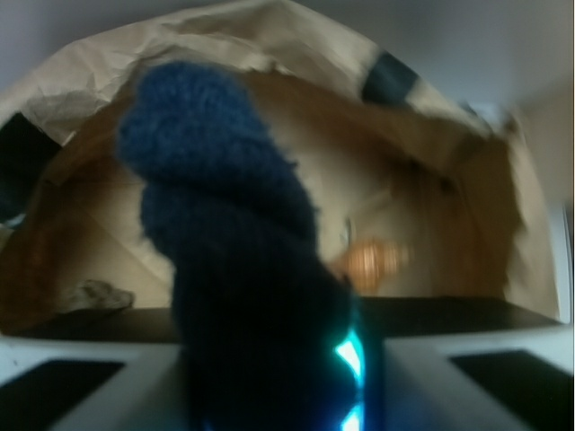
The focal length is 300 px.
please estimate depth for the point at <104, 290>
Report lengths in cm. Estimated at 18.2 cm.
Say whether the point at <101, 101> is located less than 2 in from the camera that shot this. no
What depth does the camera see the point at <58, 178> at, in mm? The camera is 183 mm from the point at <58, 178>.
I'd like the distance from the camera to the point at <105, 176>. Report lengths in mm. I'd say 191 mm.
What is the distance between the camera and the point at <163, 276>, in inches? 7.6 in, roughly.
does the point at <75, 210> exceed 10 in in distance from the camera no
